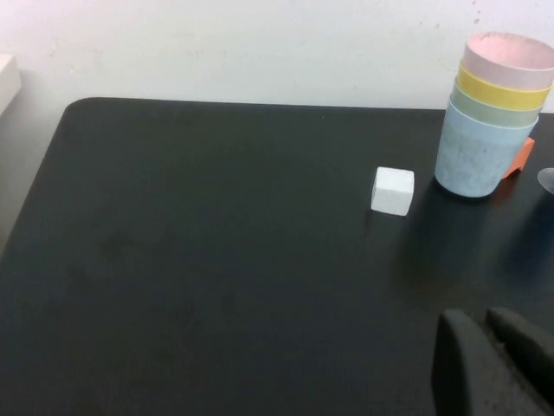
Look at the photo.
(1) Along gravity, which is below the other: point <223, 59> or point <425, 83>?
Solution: Point <425, 83>
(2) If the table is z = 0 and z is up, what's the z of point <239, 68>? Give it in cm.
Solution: 4.2 cm
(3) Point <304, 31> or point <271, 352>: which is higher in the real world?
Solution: Point <304, 31>
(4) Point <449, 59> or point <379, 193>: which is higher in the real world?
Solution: Point <449, 59>
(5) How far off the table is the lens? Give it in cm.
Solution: 29.6 cm
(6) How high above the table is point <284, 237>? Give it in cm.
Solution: 0.0 cm
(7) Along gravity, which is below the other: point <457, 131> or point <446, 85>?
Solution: Point <446, 85>
